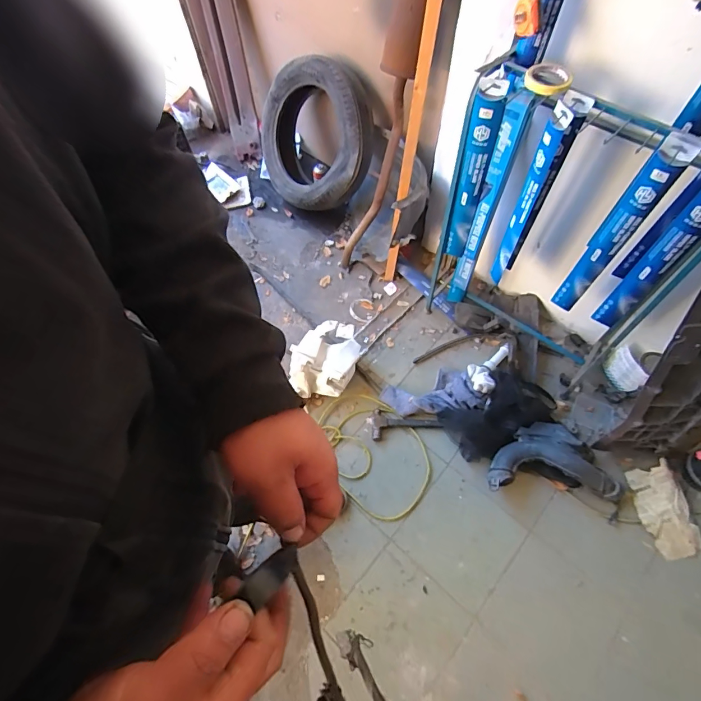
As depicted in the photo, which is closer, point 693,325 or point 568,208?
point 693,325

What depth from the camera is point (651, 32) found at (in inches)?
32.95

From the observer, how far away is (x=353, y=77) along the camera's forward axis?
1.537 m

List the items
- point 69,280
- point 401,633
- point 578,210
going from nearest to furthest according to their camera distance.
point 69,280
point 401,633
point 578,210

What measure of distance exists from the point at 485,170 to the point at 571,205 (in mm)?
365

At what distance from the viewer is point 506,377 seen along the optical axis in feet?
4.494

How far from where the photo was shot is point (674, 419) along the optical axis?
1.162m

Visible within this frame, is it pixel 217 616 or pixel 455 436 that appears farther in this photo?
pixel 455 436

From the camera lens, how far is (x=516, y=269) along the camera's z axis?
4.918 ft

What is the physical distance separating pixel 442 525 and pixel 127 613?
3.715 feet

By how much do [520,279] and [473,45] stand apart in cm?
75.6

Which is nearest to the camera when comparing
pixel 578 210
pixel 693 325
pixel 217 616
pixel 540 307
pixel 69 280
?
pixel 69 280

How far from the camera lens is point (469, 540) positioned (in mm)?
1224

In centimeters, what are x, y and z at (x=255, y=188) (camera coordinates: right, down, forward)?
(-46.1, -78.5, 199.2)

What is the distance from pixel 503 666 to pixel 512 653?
0.138 ft

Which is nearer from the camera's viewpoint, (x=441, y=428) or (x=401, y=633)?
(x=401, y=633)

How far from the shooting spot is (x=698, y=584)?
1.155m

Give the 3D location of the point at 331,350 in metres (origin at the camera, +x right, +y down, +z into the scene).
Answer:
(-0.067, -0.001, 1.429)

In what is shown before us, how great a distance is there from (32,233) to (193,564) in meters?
0.267

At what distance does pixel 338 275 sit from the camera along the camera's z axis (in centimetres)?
172.5

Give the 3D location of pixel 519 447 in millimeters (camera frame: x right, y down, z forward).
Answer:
(531, 307, 1293)

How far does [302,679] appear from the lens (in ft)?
3.757

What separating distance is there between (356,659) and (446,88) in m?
1.581
